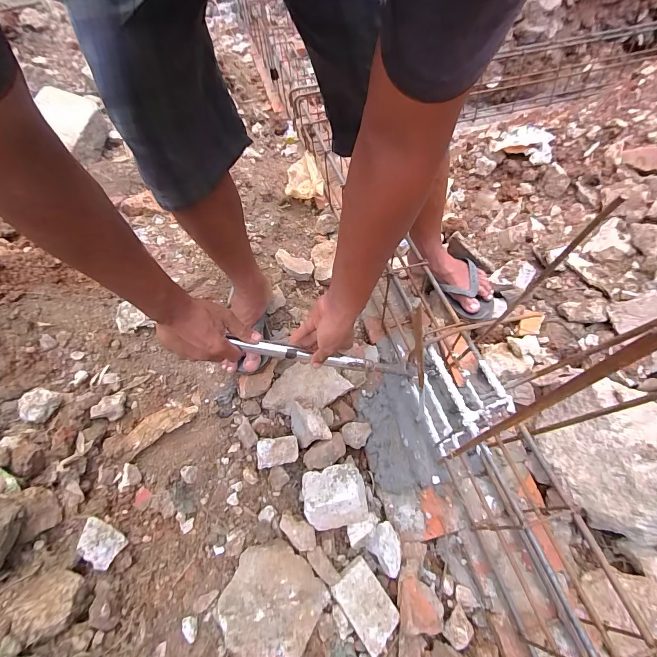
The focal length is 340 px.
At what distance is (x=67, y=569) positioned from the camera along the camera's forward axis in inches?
17.96

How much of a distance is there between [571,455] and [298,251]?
77.4 cm

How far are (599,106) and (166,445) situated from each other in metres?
1.259

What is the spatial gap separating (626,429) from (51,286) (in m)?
1.043

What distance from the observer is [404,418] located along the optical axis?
0.743m

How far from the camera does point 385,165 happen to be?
0.319 m

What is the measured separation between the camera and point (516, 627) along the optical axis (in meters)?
0.527

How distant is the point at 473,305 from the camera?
77.0 cm

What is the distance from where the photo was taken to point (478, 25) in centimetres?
20.9

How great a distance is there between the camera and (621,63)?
4.429ft

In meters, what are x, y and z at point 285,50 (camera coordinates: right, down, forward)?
(-0.167, -1.090, 1.344)

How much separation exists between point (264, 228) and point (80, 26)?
1.923 feet

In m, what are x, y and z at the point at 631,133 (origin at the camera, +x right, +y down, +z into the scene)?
(0.687, -0.442, 0.777)

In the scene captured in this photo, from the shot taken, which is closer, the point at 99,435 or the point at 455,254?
the point at 99,435

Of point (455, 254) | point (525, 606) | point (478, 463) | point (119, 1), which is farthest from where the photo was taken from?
point (455, 254)

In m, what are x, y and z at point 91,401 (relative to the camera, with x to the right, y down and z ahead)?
(-0.401, 0.124, 0.578)

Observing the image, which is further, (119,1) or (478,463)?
(478,463)

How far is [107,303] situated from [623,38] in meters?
2.023

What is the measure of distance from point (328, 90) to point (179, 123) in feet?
0.862

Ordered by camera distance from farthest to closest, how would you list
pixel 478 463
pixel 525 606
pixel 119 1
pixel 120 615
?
pixel 478 463 > pixel 525 606 > pixel 120 615 > pixel 119 1

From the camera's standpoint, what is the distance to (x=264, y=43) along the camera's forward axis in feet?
5.371

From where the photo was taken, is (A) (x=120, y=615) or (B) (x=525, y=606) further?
(B) (x=525, y=606)

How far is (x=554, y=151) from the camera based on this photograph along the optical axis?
2.802 feet
